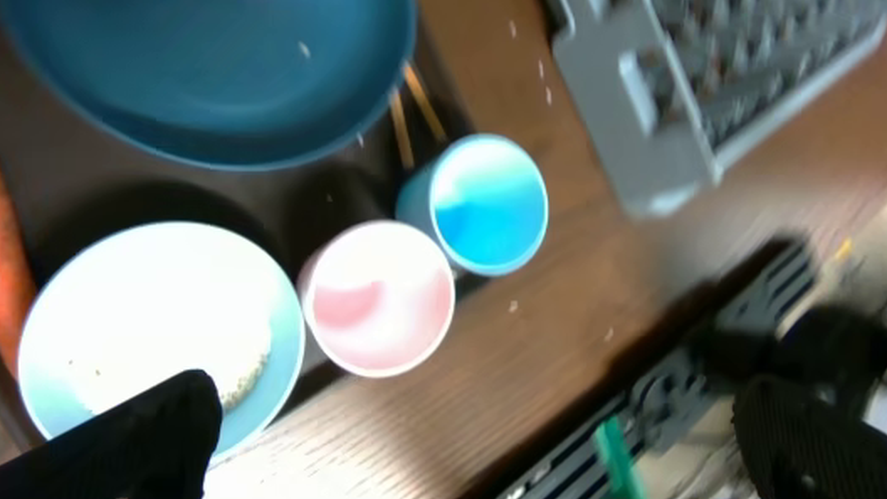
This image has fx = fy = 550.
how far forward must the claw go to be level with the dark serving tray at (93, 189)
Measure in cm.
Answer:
19.1 cm
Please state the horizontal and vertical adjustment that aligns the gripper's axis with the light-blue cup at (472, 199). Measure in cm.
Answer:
0.6 cm left and 7.7 cm down
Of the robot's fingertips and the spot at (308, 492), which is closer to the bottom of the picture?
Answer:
the spot at (308, 492)
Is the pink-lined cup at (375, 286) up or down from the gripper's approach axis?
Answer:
down
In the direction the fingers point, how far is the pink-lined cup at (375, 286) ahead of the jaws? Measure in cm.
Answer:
20.6 cm
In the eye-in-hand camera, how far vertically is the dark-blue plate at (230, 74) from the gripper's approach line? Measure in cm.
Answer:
0.2 cm up
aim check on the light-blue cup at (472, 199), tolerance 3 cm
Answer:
no
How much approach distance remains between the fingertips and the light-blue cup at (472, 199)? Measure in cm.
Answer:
24.9 cm
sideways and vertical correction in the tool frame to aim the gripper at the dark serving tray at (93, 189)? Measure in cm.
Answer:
20.6 cm left and 4.4 cm down
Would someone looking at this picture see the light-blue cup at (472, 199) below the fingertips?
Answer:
no
